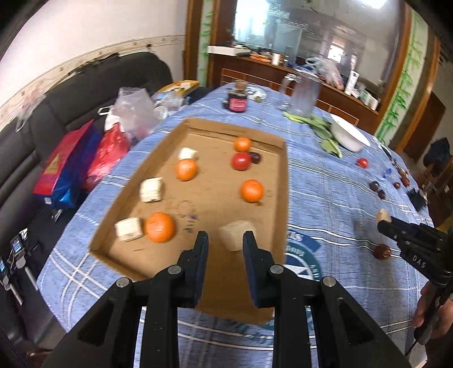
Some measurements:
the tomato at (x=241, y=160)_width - 0.031 m
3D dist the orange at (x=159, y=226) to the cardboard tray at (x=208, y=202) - 0.082 m
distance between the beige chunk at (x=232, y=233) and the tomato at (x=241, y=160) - 0.133 m
